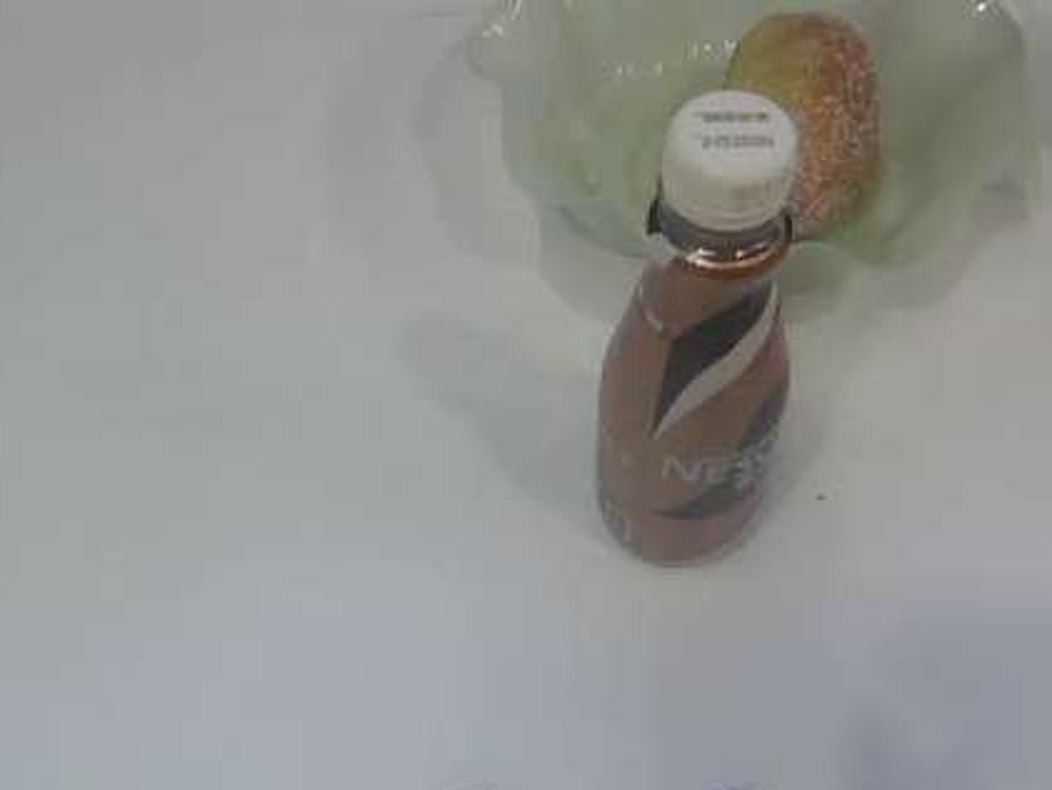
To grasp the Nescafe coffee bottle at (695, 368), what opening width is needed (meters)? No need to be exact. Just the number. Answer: 0.05
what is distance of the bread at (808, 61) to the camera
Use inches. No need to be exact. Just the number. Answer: 18
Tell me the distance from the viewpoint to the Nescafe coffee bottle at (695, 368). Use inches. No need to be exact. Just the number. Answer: 13
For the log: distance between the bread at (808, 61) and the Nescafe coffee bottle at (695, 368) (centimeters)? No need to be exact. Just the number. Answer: 19
